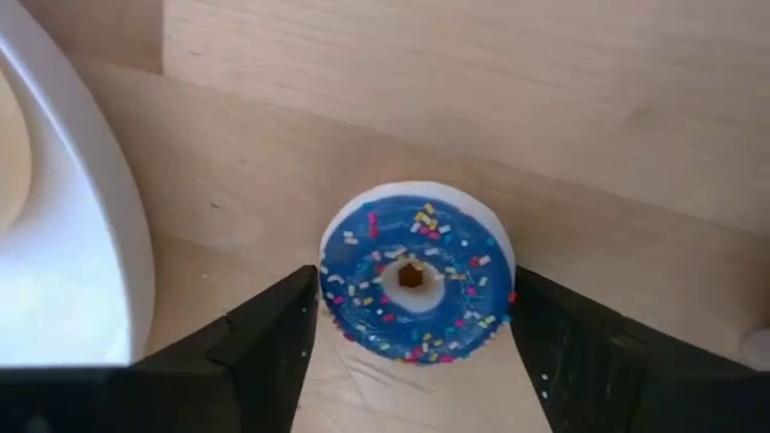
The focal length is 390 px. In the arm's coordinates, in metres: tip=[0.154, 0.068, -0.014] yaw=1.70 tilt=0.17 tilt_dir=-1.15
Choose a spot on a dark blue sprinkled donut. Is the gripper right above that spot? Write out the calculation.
Dark blue sprinkled donut: pixel (414, 273)
Going straight down, the gripper lands at: (422, 282)
Error right in the image ~ -0.002 m
Error up in the image ~ 0.009 m
Image right, in the arm's axes = (cos(yaw), sin(yaw)) = (cos(1.70), sin(1.70)) = (-0.129, 0.992)
Image up, in the arm's axes = (-sin(yaw), cos(yaw)) = (-0.992, -0.129)
Move = error right * image right + error up * image up = -0.002 * (-0.129, 0.992) + 0.009 * (-0.992, -0.129) = (-0.009, -0.003) m
Goal = tip + move = (0.154, 0.068) + (-0.009, -0.003) = (0.145, 0.065) m
Distance to move = sqrt((-0.009)**2 + (-0.003)**2) = 0.009 m
Lined up (within 0.02 m)? 0.009 < 0.02, so yes
